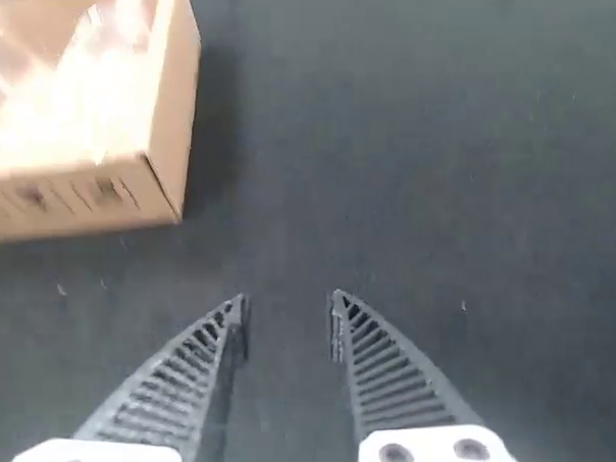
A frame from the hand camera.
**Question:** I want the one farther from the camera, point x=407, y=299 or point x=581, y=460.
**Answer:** Point x=407, y=299

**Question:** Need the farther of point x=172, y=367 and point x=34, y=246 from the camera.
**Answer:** Point x=34, y=246

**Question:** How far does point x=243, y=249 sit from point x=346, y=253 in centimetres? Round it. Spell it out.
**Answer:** Five centimetres

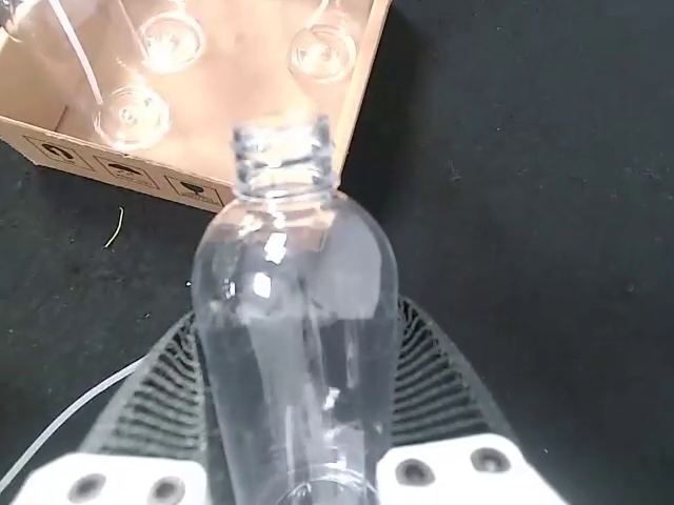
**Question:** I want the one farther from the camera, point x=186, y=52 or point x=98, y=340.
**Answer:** Point x=186, y=52

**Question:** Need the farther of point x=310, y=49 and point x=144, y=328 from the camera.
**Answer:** Point x=310, y=49

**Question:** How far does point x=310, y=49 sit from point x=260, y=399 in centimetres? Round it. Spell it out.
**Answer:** Twenty centimetres

